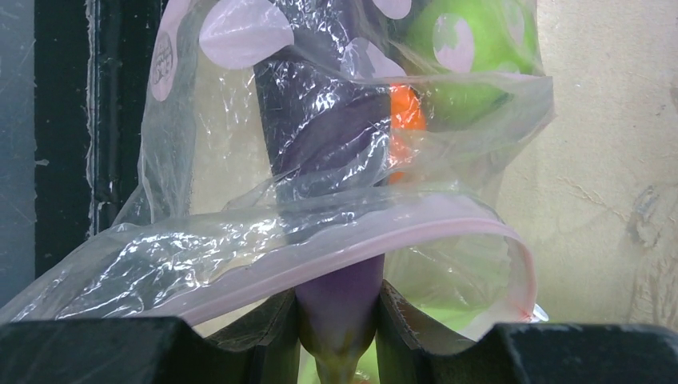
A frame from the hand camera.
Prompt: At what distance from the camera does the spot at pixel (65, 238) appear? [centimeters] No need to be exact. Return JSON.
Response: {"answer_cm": 28}

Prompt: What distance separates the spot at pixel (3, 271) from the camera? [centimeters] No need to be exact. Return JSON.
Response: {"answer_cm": 29}

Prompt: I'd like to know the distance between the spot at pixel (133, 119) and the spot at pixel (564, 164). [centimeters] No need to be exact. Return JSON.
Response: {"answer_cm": 34}

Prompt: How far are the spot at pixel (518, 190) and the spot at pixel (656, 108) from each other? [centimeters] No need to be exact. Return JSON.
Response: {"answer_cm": 11}

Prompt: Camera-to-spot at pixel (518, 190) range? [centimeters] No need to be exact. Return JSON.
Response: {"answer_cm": 26}

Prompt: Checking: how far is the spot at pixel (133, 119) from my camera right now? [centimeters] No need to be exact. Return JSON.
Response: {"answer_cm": 28}

